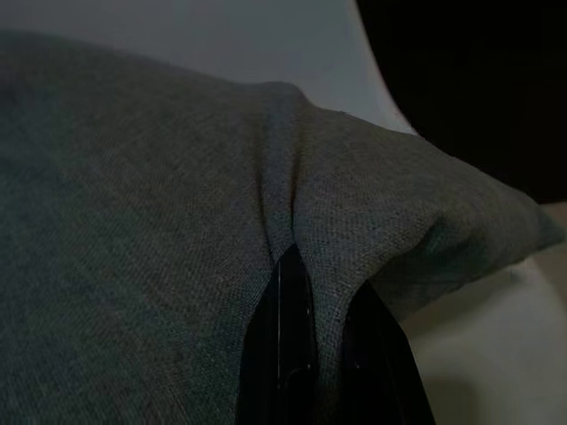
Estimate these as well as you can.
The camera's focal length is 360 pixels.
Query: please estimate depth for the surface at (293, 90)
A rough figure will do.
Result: Looking through the camera, the surface at (293, 90) is about 157 mm away.
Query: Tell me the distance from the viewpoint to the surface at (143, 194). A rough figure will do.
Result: The surface at (143, 194) is at a depth of 112 mm.
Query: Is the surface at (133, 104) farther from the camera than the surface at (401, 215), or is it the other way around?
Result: Of the surface at (133, 104) and the surface at (401, 215), the camera is farther from the surface at (133, 104).
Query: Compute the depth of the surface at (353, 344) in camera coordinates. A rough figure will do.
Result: The surface at (353, 344) is at a depth of 70 mm.
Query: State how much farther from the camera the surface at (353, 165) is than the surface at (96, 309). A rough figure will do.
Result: From the viewpoint, the surface at (353, 165) is farther than the surface at (96, 309) by approximately 30 mm.
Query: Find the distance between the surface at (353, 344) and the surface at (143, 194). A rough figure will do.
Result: The real-world distance between the surface at (353, 344) and the surface at (143, 194) is approximately 78 mm.
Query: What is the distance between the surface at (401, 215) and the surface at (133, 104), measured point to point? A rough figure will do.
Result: A straight line from the surface at (401, 215) to the surface at (133, 104) would be 106 mm long.
